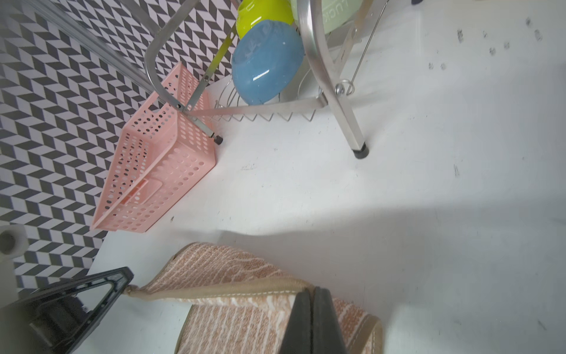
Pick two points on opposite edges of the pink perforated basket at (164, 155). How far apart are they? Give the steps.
Physical size ≈ 25.3 cm
Edge pixels: (96, 228), (190, 121)
Size in the image = √((190 − 96)² + (228 − 121)²) = 142 px
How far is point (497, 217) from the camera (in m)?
0.144
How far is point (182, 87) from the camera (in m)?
0.440
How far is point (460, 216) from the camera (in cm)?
15.5
